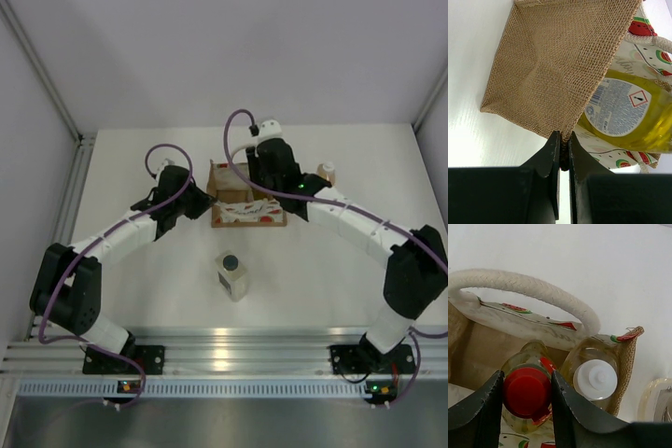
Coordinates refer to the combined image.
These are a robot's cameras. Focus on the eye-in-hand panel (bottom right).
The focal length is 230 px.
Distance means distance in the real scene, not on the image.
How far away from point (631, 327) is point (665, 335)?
0.184 ft

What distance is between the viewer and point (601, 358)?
200mm

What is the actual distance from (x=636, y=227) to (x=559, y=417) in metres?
0.433

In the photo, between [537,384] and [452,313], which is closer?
[537,384]

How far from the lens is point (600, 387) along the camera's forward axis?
17.1 centimetres

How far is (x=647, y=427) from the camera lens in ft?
0.116

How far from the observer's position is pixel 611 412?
196 millimetres

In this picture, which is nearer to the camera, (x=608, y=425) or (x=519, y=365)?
(x=608, y=425)

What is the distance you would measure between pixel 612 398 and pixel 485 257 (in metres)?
0.318

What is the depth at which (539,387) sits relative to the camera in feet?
0.400

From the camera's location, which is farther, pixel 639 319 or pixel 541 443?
pixel 639 319

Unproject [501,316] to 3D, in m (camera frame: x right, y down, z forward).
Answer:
(-0.069, -0.023, 0.266)

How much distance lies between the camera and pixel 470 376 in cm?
32.7

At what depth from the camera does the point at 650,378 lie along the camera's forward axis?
36.6 centimetres

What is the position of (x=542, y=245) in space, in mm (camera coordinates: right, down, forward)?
(-31, -159, 406)

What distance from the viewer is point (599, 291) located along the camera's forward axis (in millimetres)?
396

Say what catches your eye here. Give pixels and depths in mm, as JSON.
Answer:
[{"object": "white cap", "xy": [595, 377], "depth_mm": 170}]

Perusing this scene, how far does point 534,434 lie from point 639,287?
12.17 inches
